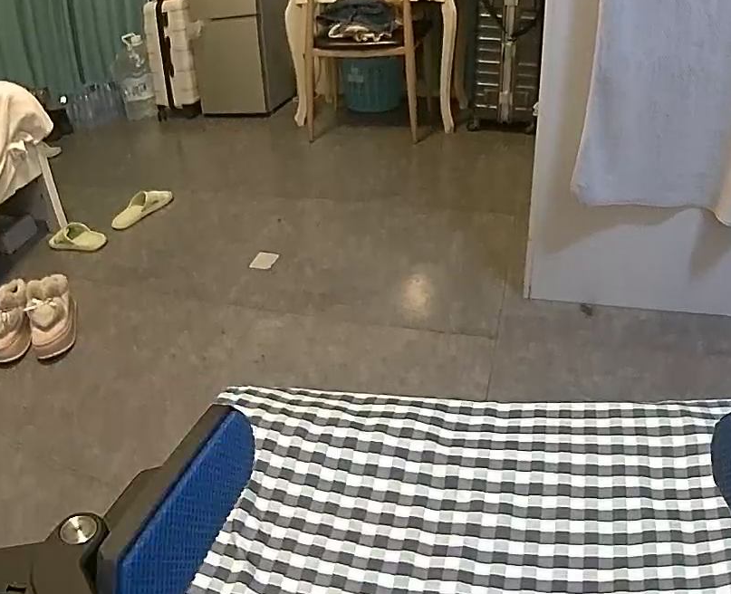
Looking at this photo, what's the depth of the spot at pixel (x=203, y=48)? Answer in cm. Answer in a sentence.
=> The depth of the spot at pixel (x=203, y=48) is 252.9 cm.
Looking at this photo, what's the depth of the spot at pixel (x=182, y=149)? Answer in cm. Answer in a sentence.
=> The depth of the spot at pixel (x=182, y=149) is 243.4 cm.
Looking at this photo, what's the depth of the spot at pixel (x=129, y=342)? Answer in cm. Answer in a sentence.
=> The depth of the spot at pixel (x=129, y=342) is 136.8 cm.
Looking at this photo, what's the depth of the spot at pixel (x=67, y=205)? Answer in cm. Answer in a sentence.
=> The depth of the spot at pixel (x=67, y=205) is 208.8 cm.
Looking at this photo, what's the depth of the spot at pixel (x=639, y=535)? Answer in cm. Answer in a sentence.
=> The depth of the spot at pixel (x=639, y=535) is 32.3 cm.
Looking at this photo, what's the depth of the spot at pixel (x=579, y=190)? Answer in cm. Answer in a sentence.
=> The depth of the spot at pixel (x=579, y=190) is 107.5 cm.
